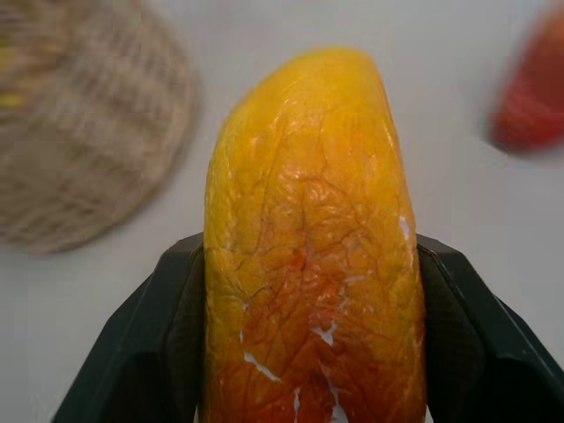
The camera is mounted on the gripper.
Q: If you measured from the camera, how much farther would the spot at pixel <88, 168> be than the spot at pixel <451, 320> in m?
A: 0.104 m
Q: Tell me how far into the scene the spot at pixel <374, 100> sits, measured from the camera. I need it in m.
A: 0.078 m
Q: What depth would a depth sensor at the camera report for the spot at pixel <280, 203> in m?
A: 0.066 m
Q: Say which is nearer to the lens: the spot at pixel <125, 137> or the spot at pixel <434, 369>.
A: the spot at pixel <434, 369>
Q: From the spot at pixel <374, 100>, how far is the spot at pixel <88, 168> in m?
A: 0.142 m
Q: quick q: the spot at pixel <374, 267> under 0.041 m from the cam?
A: no
